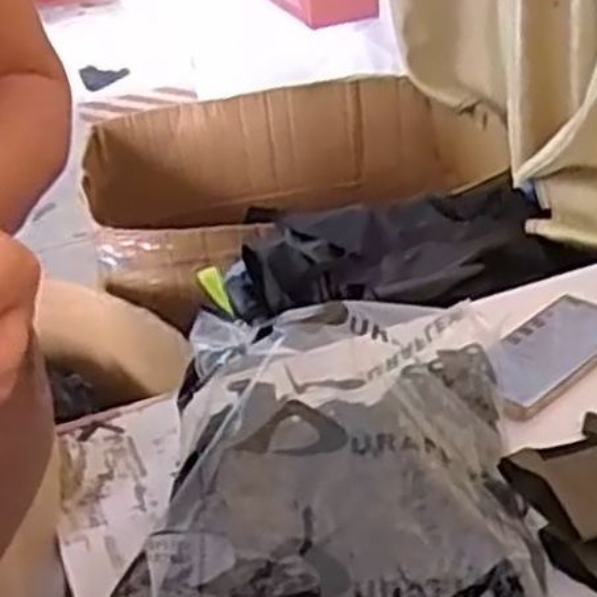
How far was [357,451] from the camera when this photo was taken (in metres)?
0.594

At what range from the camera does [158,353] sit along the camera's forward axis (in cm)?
136.8

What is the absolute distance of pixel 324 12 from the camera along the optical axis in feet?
6.572

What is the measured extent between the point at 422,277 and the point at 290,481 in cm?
46.2

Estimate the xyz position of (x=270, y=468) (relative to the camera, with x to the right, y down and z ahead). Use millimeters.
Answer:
(-17, 104, 592)

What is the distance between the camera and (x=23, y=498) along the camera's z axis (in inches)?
23.39

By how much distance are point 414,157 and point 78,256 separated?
1.096 metres

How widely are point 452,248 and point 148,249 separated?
49.0cm

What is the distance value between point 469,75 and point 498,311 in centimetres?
95.0

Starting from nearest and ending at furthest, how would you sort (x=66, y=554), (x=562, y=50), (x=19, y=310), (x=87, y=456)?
1. (x=19, y=310)
2. (x=66, y=554)
3. (x=87, y=456)
4. (x=562, y=50)

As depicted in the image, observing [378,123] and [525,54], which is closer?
[525,54]

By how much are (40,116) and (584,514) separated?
0.410m

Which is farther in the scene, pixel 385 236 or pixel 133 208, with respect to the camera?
pixel 133 208

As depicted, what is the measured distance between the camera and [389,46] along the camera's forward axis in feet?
6.922

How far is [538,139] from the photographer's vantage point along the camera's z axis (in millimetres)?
1418

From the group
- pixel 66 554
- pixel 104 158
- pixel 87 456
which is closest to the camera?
pixel 66 554

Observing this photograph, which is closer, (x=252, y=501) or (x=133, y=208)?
(x=252, y=501)

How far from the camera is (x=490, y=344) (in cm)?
78.1

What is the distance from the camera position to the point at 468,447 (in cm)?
63.3

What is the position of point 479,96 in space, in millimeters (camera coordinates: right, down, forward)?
(302, -335, 1654)

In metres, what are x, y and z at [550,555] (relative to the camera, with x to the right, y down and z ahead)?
(0.163, 0.167, 0.618)

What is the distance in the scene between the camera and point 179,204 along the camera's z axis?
185.8cm

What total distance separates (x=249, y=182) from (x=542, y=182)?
0.672 m
